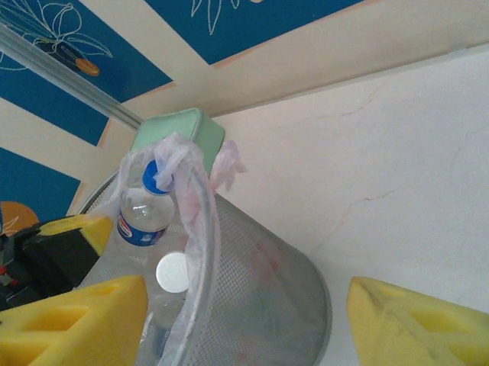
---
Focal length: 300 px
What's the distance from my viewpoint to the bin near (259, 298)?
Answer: about 282 mm
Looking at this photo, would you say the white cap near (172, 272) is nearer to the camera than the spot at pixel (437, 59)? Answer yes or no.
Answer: yes
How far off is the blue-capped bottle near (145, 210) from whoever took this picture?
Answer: about 299 mm
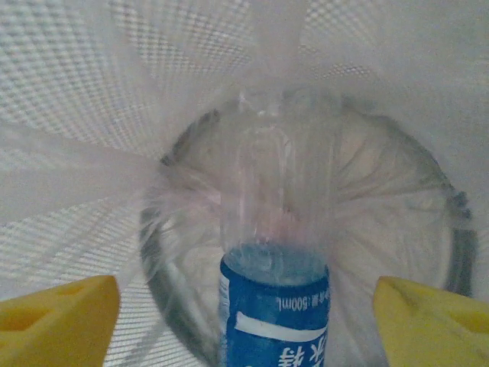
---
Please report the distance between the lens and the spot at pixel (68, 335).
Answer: about 69 mm
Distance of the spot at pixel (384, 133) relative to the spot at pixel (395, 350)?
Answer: about 137 mm
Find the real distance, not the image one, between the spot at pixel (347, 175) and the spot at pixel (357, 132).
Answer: about 28 mm
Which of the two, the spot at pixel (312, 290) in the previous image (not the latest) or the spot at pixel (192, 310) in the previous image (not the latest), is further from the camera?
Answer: the spot at pixel (312, 290) in the previous image (not the latest)
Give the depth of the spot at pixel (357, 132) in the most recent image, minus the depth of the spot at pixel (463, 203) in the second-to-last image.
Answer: -178 mm
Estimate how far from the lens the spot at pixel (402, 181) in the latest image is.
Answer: about 186 mm
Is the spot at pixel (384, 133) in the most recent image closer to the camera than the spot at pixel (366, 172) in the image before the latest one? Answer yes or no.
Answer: yes
